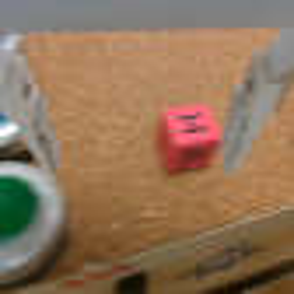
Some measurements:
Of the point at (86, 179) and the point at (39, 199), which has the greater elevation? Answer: The point at (39, 199).
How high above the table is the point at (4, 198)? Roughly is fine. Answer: 4 centimeters.
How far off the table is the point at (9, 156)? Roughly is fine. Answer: 2 centimeters.
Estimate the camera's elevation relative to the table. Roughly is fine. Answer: 23 centimeters.
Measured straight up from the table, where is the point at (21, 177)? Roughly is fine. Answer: 3 centimeters.
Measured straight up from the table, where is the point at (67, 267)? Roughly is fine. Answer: 0 centimeters.
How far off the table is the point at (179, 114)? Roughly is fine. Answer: 3 centimeters.
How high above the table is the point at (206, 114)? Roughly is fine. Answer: 4 centimeters.
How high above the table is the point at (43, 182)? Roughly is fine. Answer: 3 centimeters.
